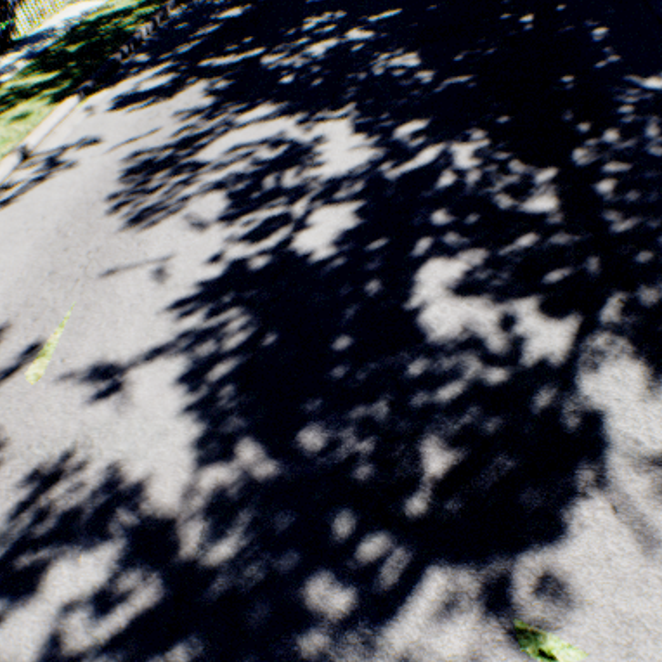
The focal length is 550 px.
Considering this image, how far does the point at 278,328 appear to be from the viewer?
463cm

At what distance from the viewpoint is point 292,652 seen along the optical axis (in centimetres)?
268

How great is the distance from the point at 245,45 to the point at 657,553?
10.4 m

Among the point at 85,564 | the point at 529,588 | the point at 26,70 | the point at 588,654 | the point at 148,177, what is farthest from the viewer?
the point at 26,70

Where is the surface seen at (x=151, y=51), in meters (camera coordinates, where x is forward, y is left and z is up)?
(11.38, 3.34, 5.13)

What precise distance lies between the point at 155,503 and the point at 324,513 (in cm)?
115

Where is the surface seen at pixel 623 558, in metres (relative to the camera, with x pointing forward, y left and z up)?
(2.73, -1.54, -1.21)

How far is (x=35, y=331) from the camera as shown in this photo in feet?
17.2

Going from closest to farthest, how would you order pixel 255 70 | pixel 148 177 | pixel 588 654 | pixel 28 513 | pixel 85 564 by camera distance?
pixel 588 654 → pixel 85 564 → pixel 28 513 → pixel 148 177 → pixel 255 70

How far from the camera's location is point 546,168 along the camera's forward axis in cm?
570

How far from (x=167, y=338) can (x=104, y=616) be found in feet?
7.75

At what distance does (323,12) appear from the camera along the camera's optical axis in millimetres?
11131

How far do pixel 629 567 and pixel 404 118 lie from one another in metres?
5.86

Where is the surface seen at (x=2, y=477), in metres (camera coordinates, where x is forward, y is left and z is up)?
(3.97, 2.36, -1.08)

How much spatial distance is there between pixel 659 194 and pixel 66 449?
5367 millimetres

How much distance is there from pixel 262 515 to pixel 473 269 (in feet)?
8.88

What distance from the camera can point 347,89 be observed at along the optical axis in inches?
322

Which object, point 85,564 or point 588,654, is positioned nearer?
point 588,654

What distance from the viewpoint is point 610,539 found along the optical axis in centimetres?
282

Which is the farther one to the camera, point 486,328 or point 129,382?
point 129,382

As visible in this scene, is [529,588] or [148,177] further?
[148,177]

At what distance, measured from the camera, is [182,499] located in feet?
11.5

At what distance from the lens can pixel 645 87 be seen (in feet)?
21.6
